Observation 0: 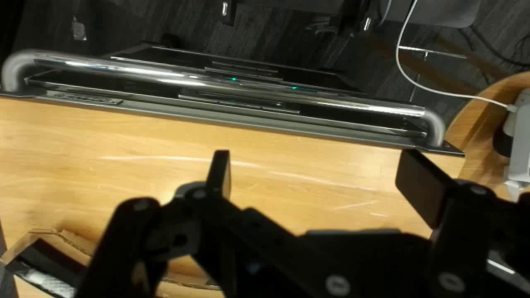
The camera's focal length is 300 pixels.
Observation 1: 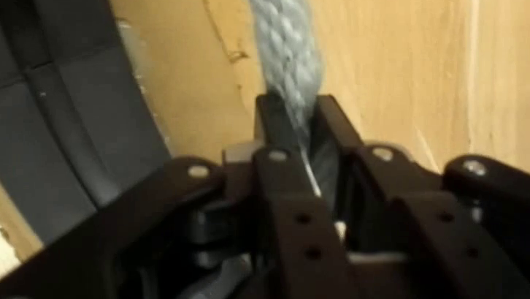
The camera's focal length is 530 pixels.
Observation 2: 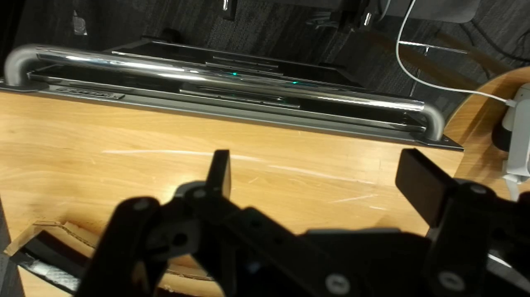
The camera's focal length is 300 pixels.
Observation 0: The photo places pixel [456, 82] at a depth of 61.5 cm.
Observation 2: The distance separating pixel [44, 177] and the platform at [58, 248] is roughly 11.3 cm.
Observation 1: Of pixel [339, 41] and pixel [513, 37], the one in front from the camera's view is pixel [339, 41].
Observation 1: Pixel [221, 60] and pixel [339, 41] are 11.1 cm apart.
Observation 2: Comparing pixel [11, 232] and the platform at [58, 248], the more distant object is pixel [11, 232].
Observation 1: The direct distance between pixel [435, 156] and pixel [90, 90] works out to 27.6 cm.
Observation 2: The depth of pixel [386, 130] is 46.7 cm.
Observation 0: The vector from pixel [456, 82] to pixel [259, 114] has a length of 43.9 cm.
